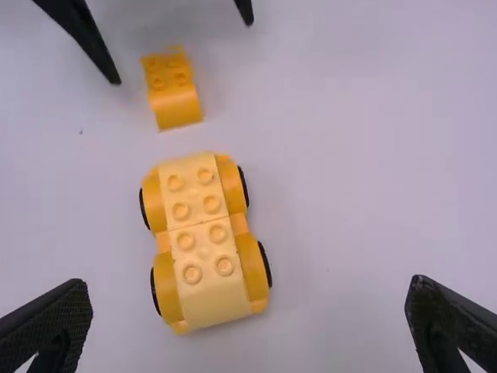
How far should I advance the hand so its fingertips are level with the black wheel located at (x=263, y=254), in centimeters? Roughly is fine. approx. 7 cm
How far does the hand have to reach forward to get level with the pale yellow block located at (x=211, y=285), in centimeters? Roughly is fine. approx. 5 cm
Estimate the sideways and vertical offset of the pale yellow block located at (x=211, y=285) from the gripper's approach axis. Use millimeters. 17 mm to the left, 42 mm down
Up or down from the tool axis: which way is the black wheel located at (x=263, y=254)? down
